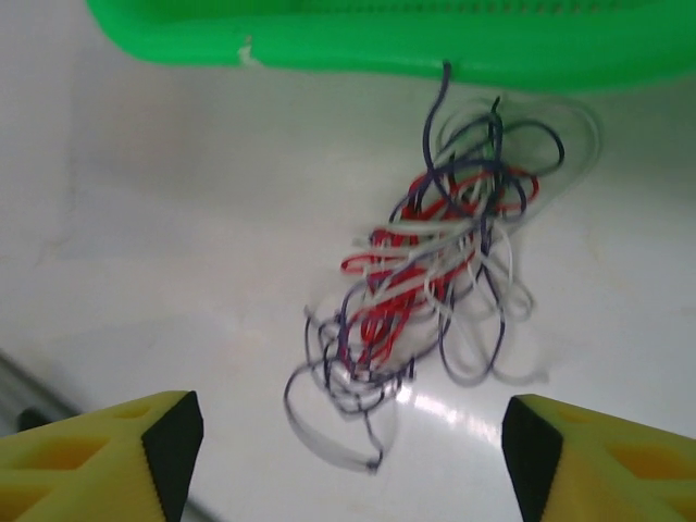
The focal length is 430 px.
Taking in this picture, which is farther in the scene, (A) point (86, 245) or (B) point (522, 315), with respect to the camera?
(A) point (86, 245)

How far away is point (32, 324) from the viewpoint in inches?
16.60

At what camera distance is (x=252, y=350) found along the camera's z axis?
27.2cm

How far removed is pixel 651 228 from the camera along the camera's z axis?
0.163 metres

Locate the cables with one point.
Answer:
(435, 272)

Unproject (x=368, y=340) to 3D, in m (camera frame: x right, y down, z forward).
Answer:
(0.011, 0.040, 0.215)

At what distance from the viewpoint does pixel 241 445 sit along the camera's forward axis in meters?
0.282

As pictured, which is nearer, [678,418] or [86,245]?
[678,418]

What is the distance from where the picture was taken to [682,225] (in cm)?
15.9

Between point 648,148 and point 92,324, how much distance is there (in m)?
0.403

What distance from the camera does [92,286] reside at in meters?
0.361

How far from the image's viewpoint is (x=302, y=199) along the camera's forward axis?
0.245 metres

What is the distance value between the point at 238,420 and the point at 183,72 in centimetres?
23.8

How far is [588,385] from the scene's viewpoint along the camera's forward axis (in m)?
0.178

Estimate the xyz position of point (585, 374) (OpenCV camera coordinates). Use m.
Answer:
(0.101, 0.048, 0.178)

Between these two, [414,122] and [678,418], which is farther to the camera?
[414,122]

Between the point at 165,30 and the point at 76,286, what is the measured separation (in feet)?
0.981

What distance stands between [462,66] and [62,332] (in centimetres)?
42.5
